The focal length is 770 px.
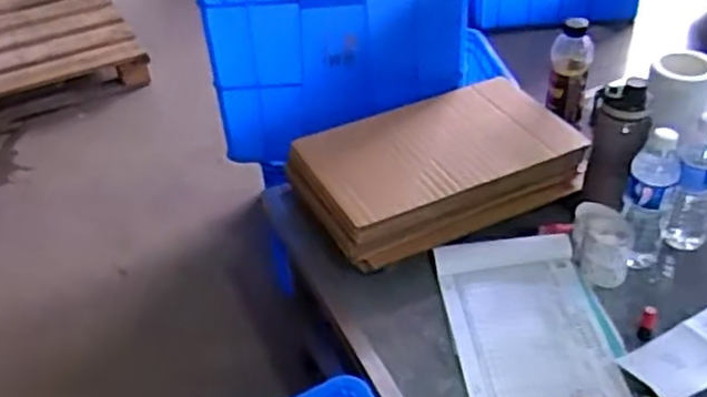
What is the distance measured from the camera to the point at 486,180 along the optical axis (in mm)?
1133

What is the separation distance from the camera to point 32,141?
210.6 cm

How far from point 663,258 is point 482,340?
0.313 meters

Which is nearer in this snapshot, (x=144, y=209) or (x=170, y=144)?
(x=144, y=209)

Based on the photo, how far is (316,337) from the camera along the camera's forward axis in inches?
61.09

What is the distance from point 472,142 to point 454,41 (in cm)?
18.8

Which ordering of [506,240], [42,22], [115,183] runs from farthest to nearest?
[42,22]
[115,183]
[506,240]

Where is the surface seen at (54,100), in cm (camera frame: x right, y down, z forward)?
(-87.8, -28.9, 221.1)

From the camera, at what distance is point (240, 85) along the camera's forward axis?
134.1 cm

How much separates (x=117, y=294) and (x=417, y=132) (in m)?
0.869

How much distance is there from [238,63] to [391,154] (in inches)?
13.36

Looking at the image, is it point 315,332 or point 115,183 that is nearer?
point 315,332

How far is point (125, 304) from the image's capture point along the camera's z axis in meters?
1.702

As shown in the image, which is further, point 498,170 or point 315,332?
point 315,332

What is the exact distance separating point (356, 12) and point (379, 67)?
103mm

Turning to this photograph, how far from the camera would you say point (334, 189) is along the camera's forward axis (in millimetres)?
1124

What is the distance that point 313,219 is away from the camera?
1186mm

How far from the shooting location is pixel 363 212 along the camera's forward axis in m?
1.084

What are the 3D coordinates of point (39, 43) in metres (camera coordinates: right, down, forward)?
(-0.979, -0.482, 2.335)

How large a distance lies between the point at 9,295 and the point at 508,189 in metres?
1.196

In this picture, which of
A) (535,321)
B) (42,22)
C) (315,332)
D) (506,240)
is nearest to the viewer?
(535,321)

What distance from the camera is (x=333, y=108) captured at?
133.7cm

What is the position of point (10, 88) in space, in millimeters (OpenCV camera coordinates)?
(-974, -313, 2127)
